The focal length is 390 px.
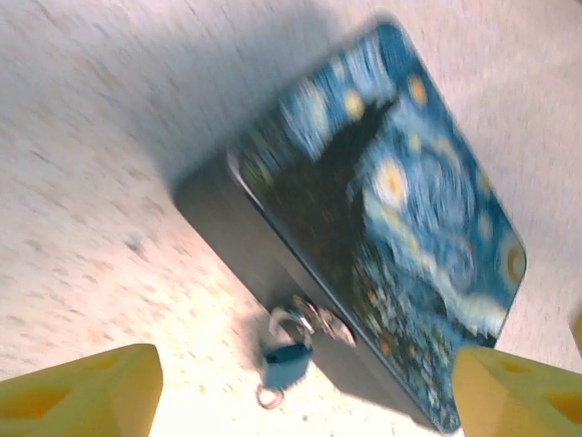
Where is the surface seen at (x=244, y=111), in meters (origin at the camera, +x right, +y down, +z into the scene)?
(-0.026, -0.062, 0.226)

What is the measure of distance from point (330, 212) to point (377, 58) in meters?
0.081

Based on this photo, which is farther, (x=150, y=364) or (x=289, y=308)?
(x=289, y=308)

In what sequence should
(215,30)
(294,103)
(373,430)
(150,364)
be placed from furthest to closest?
(373,430), (215,30), (294,103), (150,364)

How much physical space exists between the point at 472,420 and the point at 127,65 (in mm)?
201

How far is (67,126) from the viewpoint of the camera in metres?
0.175

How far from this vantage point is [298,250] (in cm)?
14.5

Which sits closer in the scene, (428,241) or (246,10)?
(428,241)

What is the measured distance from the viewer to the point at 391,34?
0.189m

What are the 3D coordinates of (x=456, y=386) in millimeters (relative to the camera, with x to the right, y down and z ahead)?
(39, 40, 91)

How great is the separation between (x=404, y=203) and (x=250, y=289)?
9.0cm

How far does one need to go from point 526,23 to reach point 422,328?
17.95 inches

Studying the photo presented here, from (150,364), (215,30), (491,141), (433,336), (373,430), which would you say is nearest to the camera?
(150,364)

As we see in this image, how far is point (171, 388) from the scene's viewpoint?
0.186 metres

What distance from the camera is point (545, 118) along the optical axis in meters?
0.456

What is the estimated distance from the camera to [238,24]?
23.1 cm

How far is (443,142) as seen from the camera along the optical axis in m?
0.203

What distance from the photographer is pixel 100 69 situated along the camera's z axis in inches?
7.30

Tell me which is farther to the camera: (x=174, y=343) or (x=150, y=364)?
(x=174, y=343)

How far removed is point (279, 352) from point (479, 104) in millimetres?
314

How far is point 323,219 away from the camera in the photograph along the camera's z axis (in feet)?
0.502

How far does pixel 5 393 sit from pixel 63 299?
10.8cm

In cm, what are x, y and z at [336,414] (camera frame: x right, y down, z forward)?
(2.8, 12.0, 23.6)
